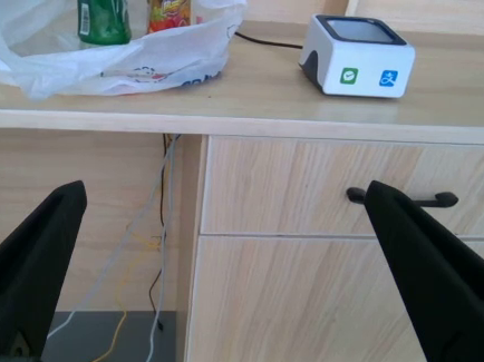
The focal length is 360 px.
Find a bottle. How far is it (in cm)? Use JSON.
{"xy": [104, 20], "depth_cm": 44.8}
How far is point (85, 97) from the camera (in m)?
0.36
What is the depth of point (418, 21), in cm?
76.4
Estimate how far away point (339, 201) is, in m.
0.43
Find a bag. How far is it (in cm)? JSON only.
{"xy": [57, 68], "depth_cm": 30.0}
